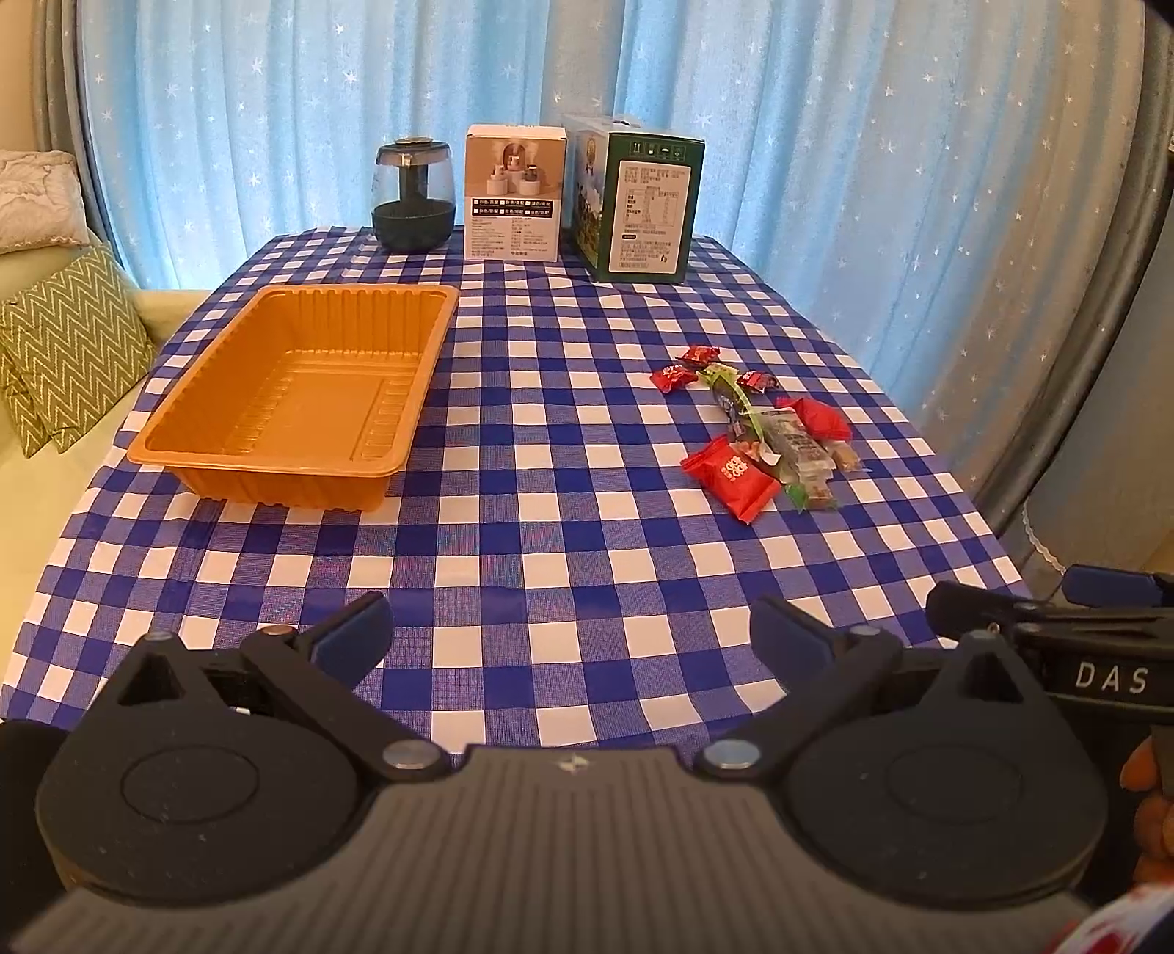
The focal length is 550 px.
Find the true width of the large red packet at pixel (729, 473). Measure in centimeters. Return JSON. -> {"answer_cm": 3.5}
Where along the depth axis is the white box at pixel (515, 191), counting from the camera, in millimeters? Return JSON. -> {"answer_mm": 667}
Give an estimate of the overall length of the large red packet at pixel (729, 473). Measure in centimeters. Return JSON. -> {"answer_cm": 6.3}
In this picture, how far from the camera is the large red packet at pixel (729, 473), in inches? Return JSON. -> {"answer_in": 15.4}
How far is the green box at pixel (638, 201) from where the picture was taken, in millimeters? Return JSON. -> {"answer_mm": 621}
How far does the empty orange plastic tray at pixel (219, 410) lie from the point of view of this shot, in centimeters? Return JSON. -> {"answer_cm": 39.0}
